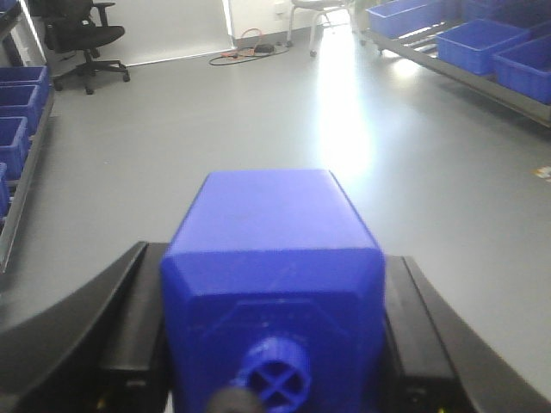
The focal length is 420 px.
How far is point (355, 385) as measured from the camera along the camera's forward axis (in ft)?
0.268

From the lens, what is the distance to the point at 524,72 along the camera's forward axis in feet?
6.694

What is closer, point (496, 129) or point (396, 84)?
point (496, 129)

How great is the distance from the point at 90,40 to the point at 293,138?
200.8 cm

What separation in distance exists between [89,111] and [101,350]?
3372 millimetres

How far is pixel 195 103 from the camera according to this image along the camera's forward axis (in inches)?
121.01

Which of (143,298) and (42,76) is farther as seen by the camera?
(42,76)

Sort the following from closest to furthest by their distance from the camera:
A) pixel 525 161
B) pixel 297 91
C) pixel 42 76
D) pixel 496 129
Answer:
pixel 525 161 → pixel 496 129 → pixel 42 76 → pixel 297 91

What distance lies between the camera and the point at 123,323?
0.087 metres

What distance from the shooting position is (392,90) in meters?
2.870

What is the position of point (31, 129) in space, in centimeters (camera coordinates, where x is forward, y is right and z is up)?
(228.6, -124.4, 31.1)

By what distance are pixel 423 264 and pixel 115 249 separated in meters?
1.181

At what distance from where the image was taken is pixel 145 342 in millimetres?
83

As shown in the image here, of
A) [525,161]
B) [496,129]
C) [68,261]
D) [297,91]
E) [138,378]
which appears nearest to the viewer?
[138,378]

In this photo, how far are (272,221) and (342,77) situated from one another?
129.41 inches

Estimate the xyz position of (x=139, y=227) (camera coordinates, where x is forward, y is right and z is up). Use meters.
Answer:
(1.857, -0.549, -0.172)

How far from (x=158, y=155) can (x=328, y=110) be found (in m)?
1.087

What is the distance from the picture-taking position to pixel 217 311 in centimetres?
7.6

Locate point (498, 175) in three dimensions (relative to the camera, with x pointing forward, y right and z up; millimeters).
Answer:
(1862, 1008, 52)

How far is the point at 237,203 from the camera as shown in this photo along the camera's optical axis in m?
0.108

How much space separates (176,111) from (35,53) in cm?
146.4

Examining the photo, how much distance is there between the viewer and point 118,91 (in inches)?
135.95

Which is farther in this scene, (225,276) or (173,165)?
(173,165)
